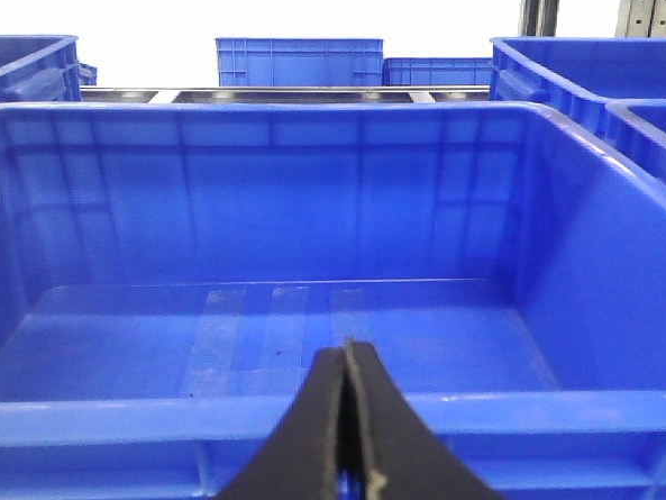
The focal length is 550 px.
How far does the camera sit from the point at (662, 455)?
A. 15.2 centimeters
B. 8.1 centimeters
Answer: A. 15.2 centimeters
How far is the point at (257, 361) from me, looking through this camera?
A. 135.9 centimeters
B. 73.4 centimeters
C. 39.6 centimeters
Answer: C. 39.6 centimeters
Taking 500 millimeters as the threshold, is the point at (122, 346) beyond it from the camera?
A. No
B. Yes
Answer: A. No
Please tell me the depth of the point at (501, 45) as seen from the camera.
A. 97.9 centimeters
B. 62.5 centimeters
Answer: B. 62.5 centimeters
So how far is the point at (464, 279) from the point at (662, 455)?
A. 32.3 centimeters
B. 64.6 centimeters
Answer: A. 32.3 centimeters
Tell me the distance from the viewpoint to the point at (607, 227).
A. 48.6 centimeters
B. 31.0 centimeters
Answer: B. 31.0 centimeters
